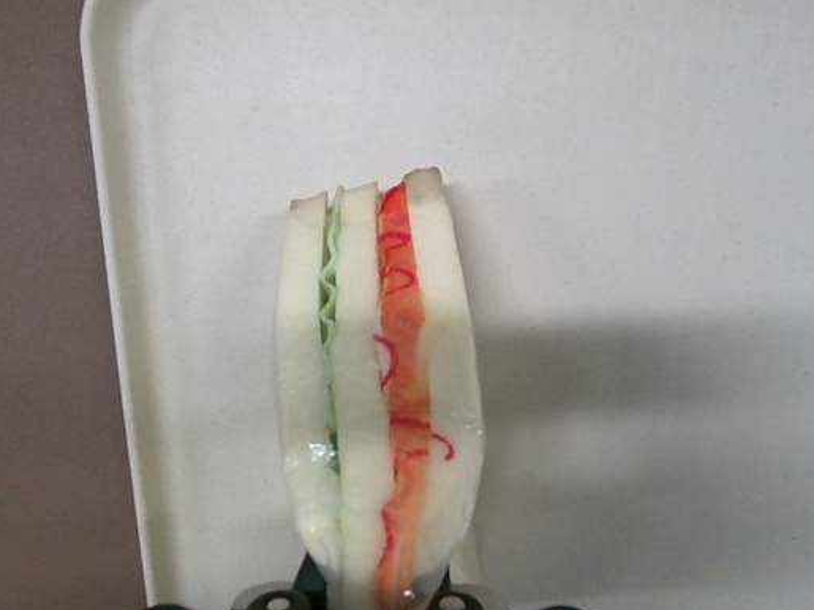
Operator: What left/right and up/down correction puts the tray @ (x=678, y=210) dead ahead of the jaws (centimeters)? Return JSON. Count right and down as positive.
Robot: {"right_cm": 9.3, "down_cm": -9.4}
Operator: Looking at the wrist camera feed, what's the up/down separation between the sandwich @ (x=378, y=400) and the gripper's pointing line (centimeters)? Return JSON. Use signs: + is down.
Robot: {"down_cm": -4.9}
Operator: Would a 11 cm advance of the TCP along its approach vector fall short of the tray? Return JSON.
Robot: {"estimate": false}
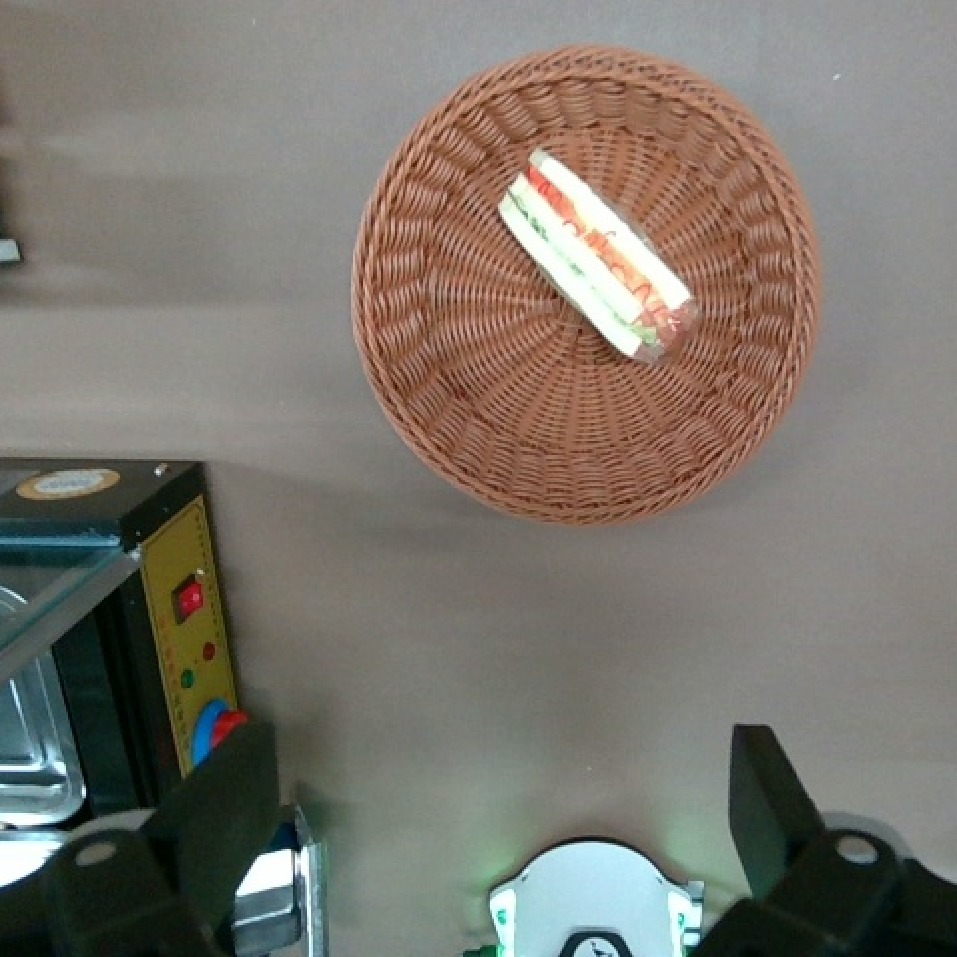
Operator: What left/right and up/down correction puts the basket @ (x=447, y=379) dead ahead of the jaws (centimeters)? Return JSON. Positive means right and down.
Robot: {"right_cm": -7.0, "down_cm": -6.4}
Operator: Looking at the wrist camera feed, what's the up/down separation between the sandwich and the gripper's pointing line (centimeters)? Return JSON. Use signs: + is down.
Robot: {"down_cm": -13.7}
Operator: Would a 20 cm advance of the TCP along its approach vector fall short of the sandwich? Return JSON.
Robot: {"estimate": true}
